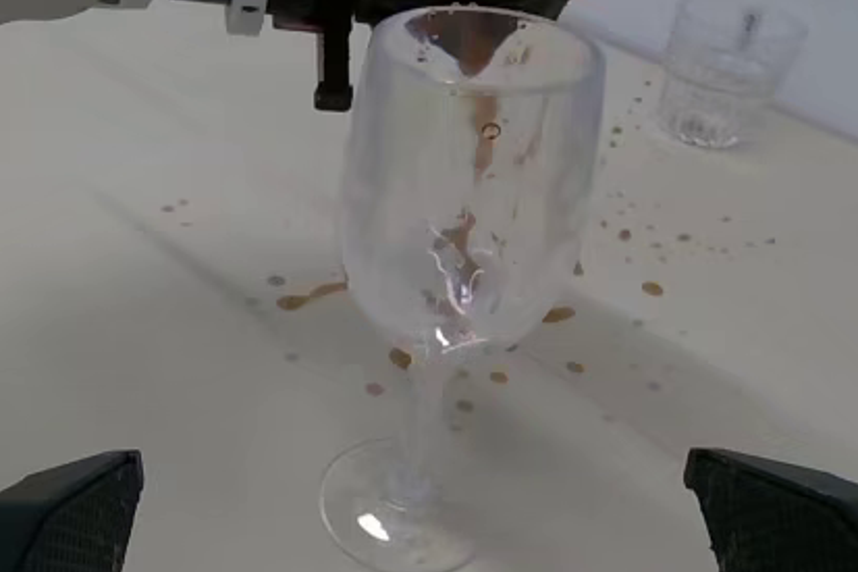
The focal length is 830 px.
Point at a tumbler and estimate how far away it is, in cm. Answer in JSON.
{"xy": [728, 71], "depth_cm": 54.2}
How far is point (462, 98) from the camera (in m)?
0.19
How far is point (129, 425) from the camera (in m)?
0.33
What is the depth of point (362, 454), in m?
0.33
